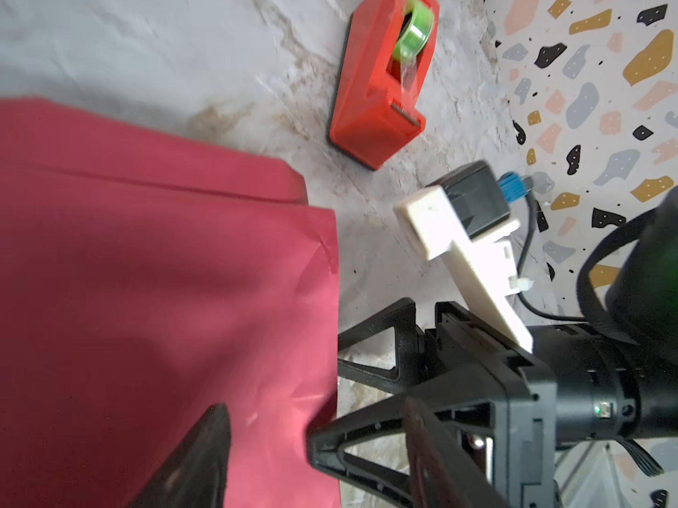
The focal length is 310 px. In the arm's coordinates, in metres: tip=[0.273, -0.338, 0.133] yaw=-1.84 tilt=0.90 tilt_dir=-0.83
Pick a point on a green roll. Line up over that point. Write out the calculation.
Green roll: pixel (418, 24)
Where the gripper would land: (258, 403)
Offset right in the image ~ 0.125 m
Offset up in the image ~ 0.254 m
Image right, in the arm's axes = (cos(yaw), sin(yaw)) = (cos(-1.84), sin(-1.84)) = (-0.266, -0.964)
Image up, in the arm's axes = (-sin(yaw), cos(yaw)) = (0.964, -0.266)
Move = offset right * image right + offset up * image up = 0.125 * (-0.266, -0.964) + 0.254 * (0.964, -0.266) = (0.212, -0.188) m
New position = tip + move = (0.273, -0.338) + (0.212, -0.188) = (0.485, -0.526) m
Distance to move = sqrt(0.212**2 + (-0.188)**2) = 0.283 m
Lined up before moving (within 0.02 m)? 0.283 >= 0.02, so no
